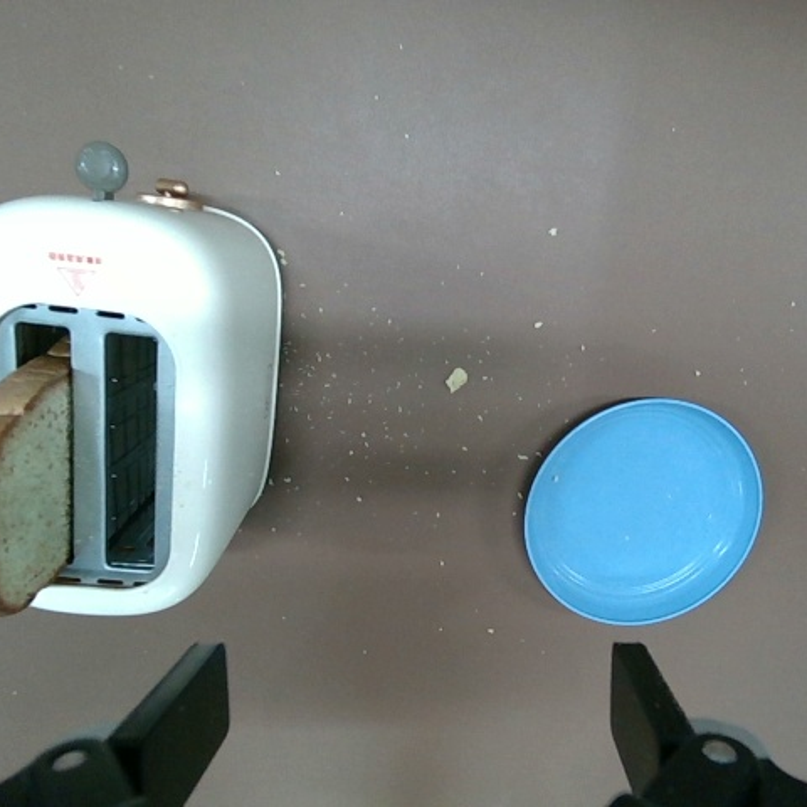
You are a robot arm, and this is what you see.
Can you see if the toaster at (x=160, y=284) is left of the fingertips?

yes

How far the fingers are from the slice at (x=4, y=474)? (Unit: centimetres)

21.5cm

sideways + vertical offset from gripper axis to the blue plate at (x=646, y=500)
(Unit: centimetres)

right by 16.2cm / down by 4.5cm

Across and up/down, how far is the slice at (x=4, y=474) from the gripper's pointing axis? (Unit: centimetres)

left by 18.3cm / up by 2.6cm

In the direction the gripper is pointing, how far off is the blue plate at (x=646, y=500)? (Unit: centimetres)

37.4cm

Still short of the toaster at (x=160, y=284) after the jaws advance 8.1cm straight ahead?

yes

